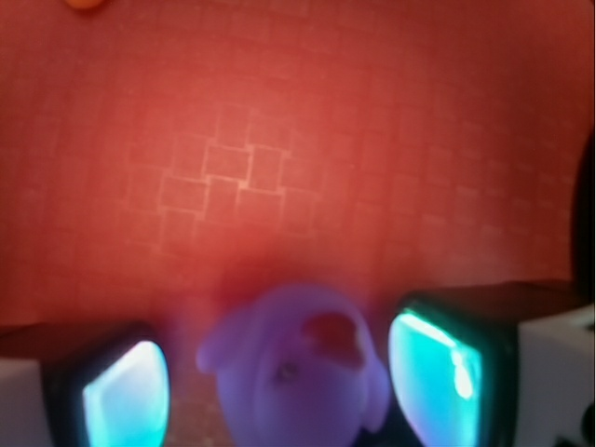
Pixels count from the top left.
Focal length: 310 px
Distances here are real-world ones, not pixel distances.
So how far is point 170,373 from point 519,142?
10.3 cm
Tell me the distance from the viewpoint to point 170,373.
6.4 cm
I need to know if point 113,276 is closer than 3 cm to the camera.
No
4 cm — is point 575,274 closer than that to the camera?
No
